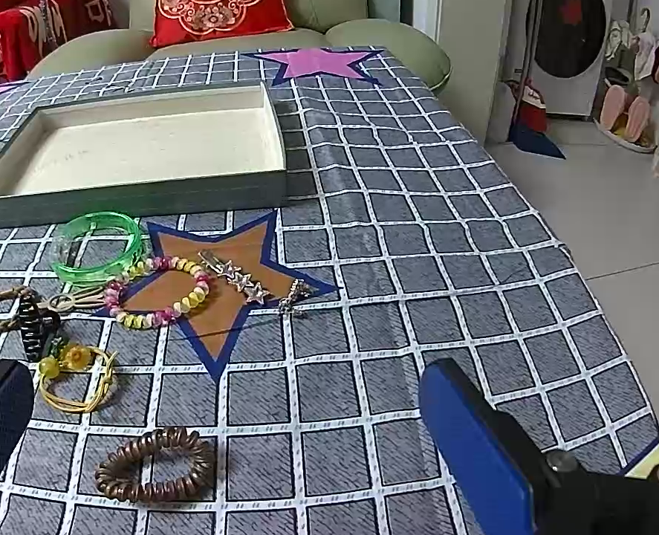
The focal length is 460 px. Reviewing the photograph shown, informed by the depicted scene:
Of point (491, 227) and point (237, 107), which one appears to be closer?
point (491, 227)

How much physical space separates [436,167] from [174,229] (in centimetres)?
26.2

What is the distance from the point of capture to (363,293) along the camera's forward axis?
0.31 m

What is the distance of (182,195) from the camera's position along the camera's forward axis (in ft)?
1.15

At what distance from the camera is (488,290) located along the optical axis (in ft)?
1.06

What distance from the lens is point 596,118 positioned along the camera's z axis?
1910 millimetres

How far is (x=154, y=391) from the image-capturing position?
0.24 m

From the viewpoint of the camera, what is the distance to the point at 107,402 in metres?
0.23

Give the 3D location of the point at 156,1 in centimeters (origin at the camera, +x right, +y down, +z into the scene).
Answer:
(-47.2, -78.2, 110.2)

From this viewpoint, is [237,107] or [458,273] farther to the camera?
[237,107]

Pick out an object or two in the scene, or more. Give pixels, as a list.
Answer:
- brown coil hair tie (157,464)

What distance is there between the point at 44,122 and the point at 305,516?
0.52 m

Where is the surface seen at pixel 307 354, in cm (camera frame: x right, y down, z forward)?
(-1.2, 5.2, 27.2)

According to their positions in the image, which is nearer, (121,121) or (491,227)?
(491,227)

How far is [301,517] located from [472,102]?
1541 millimetres

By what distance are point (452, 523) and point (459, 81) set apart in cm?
147.0

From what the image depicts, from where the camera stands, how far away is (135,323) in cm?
27.3

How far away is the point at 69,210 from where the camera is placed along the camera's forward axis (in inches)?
13.23
